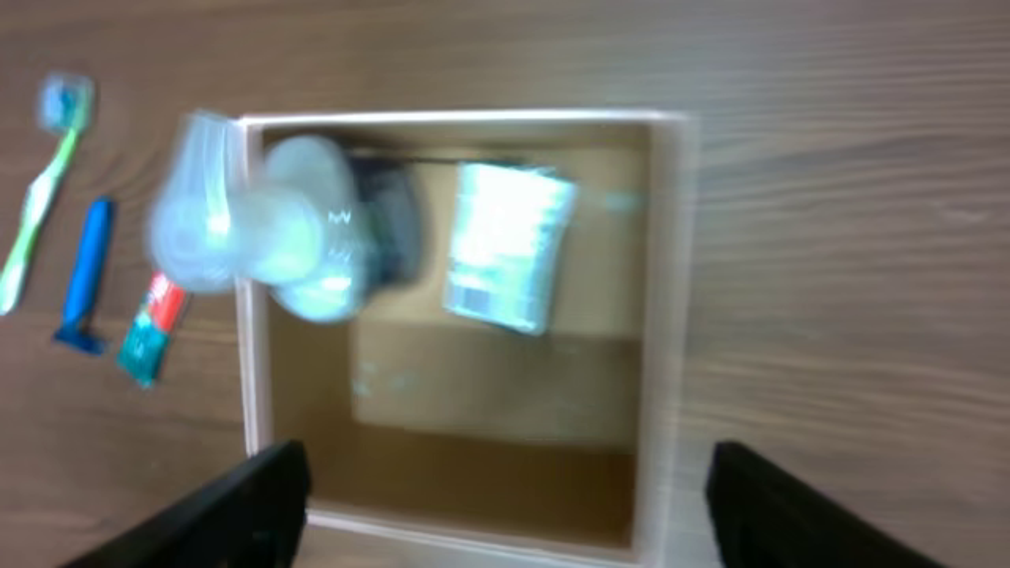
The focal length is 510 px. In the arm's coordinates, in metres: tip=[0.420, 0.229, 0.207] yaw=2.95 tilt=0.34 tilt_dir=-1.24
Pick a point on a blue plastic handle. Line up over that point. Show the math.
Blue plastic handle: at (97, 237)
Where the gripper would land: (566, 291)
Error right in the picture ≈ -0.330 m
Error up in the picture ≈ 0.029 m
Picture right, in the arm's axes = (cos(yaw), sin(yaw)) = (cos(2.95), sin(2.95)) = (-0.982, 0.190)
Picture up, in the arm's axes = (-sin(yaw), cos(yaw)) = (-0.190, -0.982)
Move = error right × picture right + error up × picture up = -0.330 × (-0.982, 0.190) + 0.029 × (-0.190, -0.982) = (0.319, -0.091) m
Goal = tip + move = (0.420, 0.229) + (0.319, -0.091) = (0.739, 0.138) m
Distance to move = √(0.319² + (-0.091)²) = 0.332 m
Lined up before the move (within 0.02 m)? 0.332 ≥ 0.02, so no
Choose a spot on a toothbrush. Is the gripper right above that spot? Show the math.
Toothbrush: at (68, 92)
Where the gripper would land: (566, 291)
Error right in the picture ≈ -0.337 m
Error up in the picture ≈ 0.127 m
Picture right, in the arm's axes = (cos(yaw), sin(yaw)) = (cos(2.95), sin(2.95)) = (-0.982, 0.190)
Picture up, in the arm's axes = (-sin(yaw), cos(yaw)) = (-0.190, -0.982)
Move = error right × picture right + error up × picture up = -0.337 × (-0.982, 0.190) + 0.127 × (-0.190, -0.982) = (0.307, -0.189) m
Goal = tip + move = (0.420, 0.229) + (0.307, -0.189) = (0.727, 0.040) m
Distance to move = √(0.307² + (-0.189)²) = 0.361 m
Lined up (within 0.02 m)? 0.361 ≥ 0.02, so no
